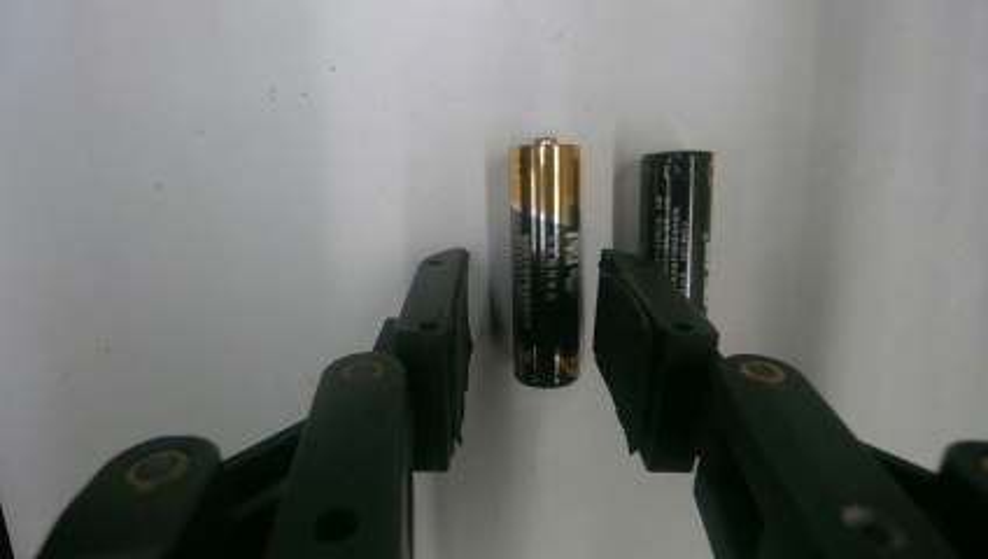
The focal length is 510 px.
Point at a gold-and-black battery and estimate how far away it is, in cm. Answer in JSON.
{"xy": [544, 264], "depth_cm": 8.9}
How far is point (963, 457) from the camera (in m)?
0.056
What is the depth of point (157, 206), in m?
0.105
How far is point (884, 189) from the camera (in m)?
0.118
